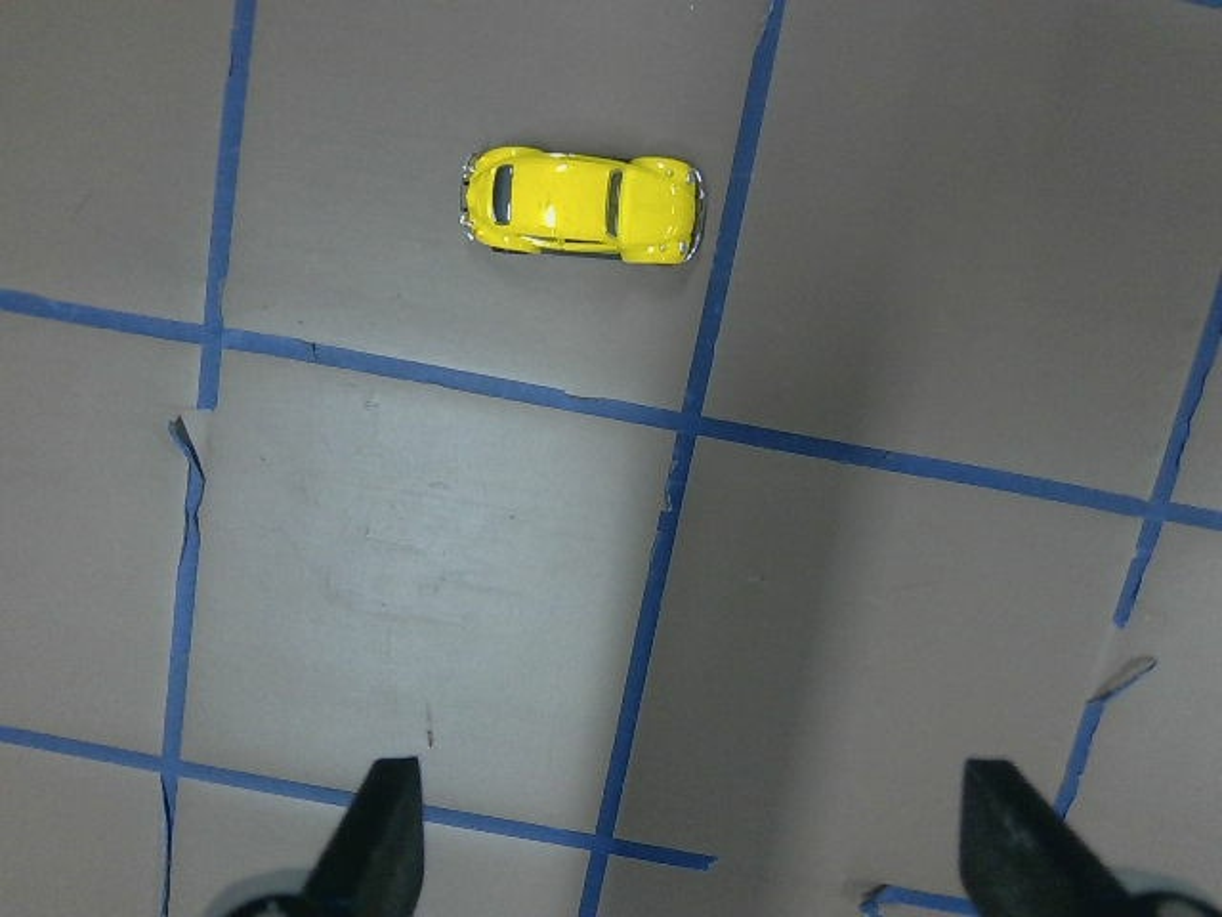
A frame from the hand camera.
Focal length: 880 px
What's the car's width?
A. 0.16 m
B. 0.08 m
C. 0.04 m
C

What distance separates the car from the camera?
A. 0.73 m
B. 0.39 m
C. 2.54 m
D. 1.36 m
B

Need the car's length.
A. 0.22 m
B. 0.03 m
C. 0.11 m
D. 0.06 m
C

